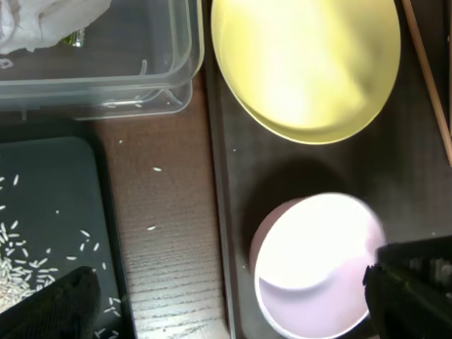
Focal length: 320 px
The lateral offset of the black tray at [58, 200] from the gripper fingertips is 12.4 cm left.
Counting only the direction the gripper points, the brown serving tray at [386, 166] is ahead of the jaw tips by 22.5 cm.
To line up with the brown serving tray at [386, 166], the gripper must shift right.
For the fingertips to be even with the black tray at [58, 200], the arm must advance 12.5 cm.
